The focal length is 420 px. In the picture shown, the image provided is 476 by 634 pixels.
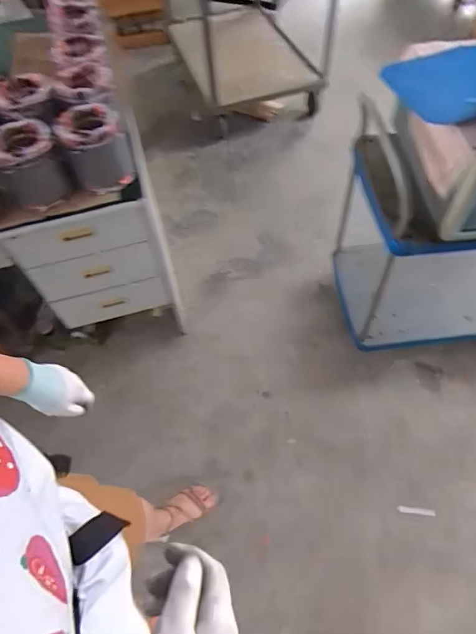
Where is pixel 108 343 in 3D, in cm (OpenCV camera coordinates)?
(-51.1, 10.5, 166.7)

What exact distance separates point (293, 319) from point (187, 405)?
56.3 cm

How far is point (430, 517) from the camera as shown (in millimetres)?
1331

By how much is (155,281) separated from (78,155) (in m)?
0.503

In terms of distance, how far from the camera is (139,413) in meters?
1.540

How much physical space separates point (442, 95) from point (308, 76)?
4.279ft

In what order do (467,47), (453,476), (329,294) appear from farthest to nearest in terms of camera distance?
(329,294) → (453,476) → (467,47)

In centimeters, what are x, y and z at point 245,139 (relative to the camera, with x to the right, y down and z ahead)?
(4.2, -95.0, 225.9)

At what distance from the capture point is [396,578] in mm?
1263

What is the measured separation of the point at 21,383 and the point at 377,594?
118.5 cm

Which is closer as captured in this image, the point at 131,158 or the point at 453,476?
the point at 131,158

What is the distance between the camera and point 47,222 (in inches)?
41.24

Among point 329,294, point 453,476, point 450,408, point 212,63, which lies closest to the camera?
point 453,476

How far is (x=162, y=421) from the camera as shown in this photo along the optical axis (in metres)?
1.533

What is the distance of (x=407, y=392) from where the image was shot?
1603mm

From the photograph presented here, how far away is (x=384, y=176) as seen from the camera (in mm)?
1287

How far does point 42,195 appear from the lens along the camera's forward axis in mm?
1025

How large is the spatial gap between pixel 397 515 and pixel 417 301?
76.2cm

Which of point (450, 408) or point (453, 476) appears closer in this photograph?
point (453, 476)

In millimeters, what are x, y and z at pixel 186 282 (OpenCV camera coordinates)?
(-226, -152, 1851)

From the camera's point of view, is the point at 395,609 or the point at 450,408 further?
the point at 450,408

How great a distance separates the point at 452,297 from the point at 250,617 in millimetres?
1279

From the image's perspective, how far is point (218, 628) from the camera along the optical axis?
0.318 meters
